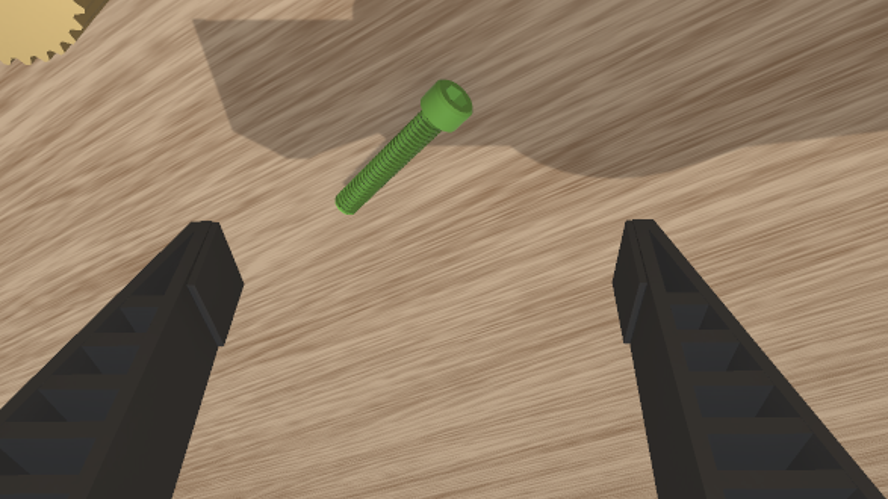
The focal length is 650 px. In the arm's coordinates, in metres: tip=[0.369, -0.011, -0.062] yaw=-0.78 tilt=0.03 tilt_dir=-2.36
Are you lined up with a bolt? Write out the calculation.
Bolt: at (409, 142)
Where the gripper would land: (434, 142)
Offset right in the picture: about -0.004 m
Offset up in the picture: about 0.006 m
Picture right, in the arm's axes = (cos(yaw), sin(yaw)) = (cos(-0.78), sin(-0.78)) = (0.711, -0.703)
Picture up, in the arm's axes = (-sin(yaw), cos(yaw)) = (0.703, 0.711)
Move = offset right * picture right + offset up * picture up = -0.004 * (0.711, -0.703) + 0.006 * (0.703, 0.711) = (0.001, 0.007) m
Target = tip + move = (0.369, -0.011) + (0.001, 0.007) = (0.370, -0.004) m
Distance to move = sqrt(0.001^2 + 0.007^2) = 0.007 m
Lined up (within 0.02 m)? 0.007 < 0.02, so yes
